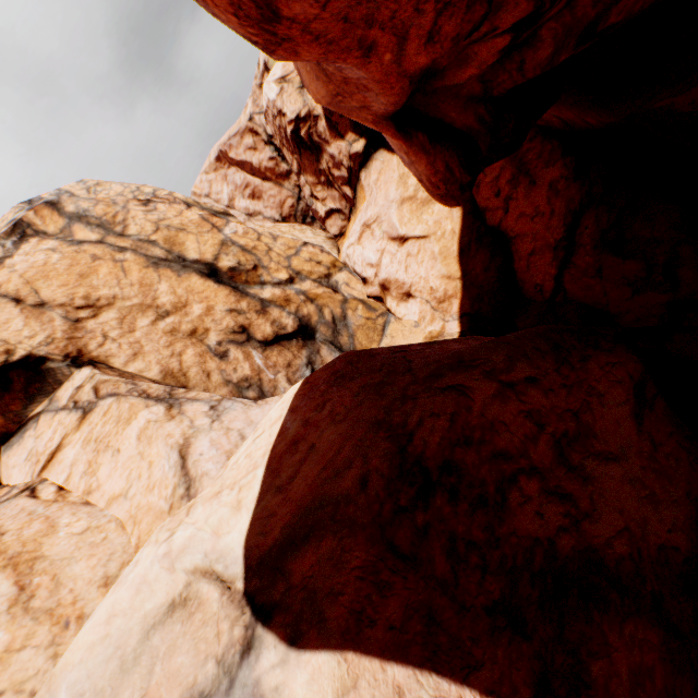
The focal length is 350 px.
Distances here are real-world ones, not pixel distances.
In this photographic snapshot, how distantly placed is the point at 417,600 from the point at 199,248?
18.2m

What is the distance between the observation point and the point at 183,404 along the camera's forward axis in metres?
9.86

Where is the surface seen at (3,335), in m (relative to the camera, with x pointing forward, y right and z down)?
(11.58, -11.45, -0.45)

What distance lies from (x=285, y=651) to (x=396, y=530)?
2.33 feet

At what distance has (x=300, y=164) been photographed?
23.0 metres

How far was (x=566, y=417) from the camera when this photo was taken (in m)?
2.35

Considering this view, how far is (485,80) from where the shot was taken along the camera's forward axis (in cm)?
584

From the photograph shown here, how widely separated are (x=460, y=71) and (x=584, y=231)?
400 inches

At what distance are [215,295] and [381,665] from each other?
53.4 ft

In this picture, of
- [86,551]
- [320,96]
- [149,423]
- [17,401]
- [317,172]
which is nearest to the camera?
[320,96]

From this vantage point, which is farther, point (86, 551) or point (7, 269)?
point (7, 269)

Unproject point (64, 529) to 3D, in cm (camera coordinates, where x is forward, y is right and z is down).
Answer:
(741, -603, 383)

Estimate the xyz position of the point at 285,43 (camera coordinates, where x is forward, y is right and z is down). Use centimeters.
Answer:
(346, -63, -303)

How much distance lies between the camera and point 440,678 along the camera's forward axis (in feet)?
5.33

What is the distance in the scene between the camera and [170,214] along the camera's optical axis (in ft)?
59.2

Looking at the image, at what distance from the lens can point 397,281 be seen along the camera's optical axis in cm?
1808

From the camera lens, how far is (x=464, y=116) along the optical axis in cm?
668

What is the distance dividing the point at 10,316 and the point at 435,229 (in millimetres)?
17374

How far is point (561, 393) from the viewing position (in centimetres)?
237

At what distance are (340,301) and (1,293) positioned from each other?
1346 centimetres

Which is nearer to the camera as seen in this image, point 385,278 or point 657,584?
point 657,584

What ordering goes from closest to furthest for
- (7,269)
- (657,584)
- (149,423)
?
(657,584), (149,423), (7,269)

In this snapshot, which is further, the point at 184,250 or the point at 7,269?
the point at 184,250
